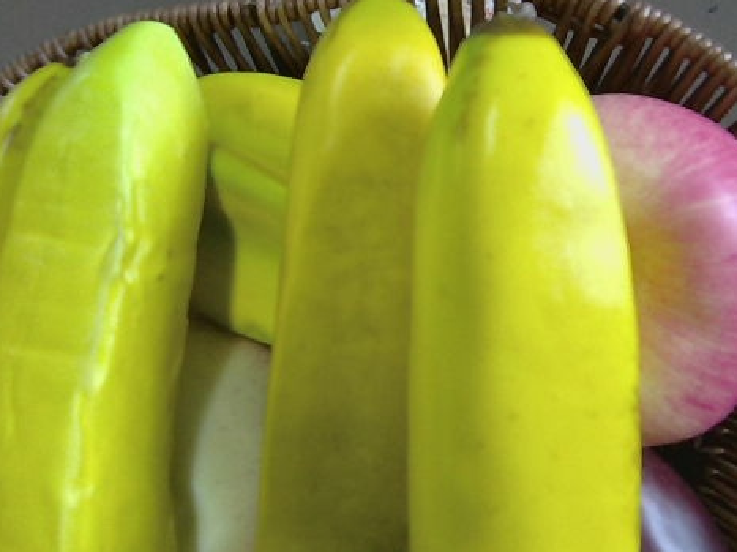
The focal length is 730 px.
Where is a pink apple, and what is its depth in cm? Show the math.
Pixel: (704, 267)
Edges: (683, 109), (729, 411)
Size in the image = √((729 - 683)² + (411 - 109)²) = 305 px
Actual size ≈ 6.6 cm
Distance = focal length × actual size / size in the image = 730 × 6.6 / 305 = 15.8 cm
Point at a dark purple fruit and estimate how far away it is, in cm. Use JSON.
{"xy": [682, 540], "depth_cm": 17.2}
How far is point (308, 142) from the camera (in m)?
0.149
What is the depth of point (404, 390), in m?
0.137
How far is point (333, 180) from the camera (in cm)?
14.4
